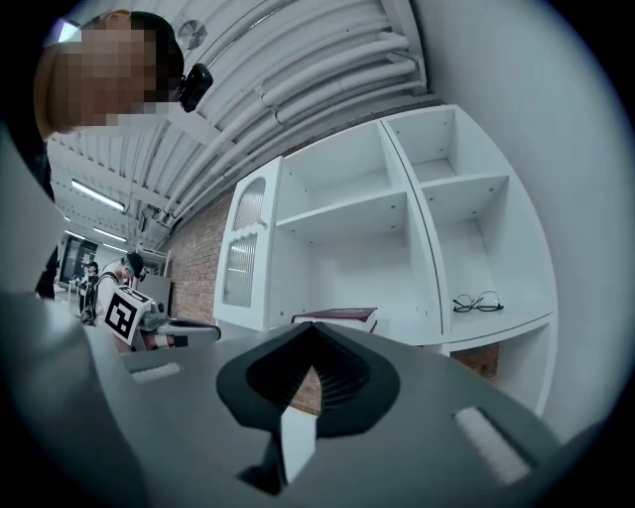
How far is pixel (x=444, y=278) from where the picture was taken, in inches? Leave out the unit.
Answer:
8.9
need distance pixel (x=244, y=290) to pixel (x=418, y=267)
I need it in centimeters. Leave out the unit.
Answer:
49.9
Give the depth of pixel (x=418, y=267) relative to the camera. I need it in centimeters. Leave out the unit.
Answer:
33.1
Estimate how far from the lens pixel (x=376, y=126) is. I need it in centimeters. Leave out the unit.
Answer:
40.2
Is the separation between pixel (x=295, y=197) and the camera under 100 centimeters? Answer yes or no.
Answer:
Yes
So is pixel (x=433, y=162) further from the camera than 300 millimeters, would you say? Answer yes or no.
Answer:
Yes
